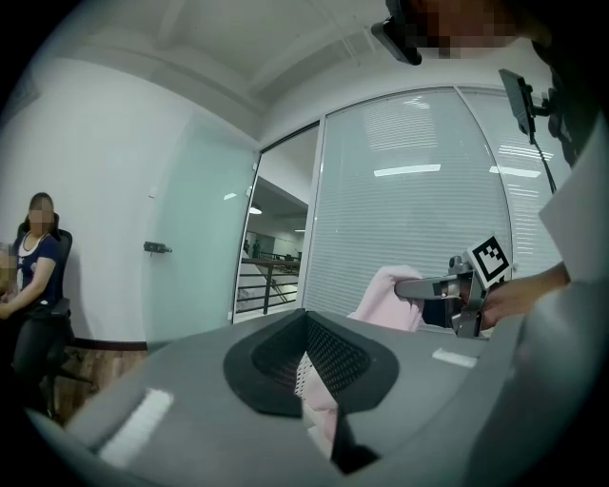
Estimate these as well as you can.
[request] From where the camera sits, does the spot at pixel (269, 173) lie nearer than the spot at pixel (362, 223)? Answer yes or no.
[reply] no
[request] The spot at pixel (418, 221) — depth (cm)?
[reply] 59.5 cm
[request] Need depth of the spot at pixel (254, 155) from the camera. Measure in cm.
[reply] 160.4 cm
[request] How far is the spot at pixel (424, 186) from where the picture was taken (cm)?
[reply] 58.7 cm
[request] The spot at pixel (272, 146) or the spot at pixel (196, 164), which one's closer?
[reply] the spot at pixel (196, 164)
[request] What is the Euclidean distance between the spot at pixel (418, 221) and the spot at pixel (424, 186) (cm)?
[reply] 19.2 cm
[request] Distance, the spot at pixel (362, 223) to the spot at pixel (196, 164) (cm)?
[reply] 155.2 cm
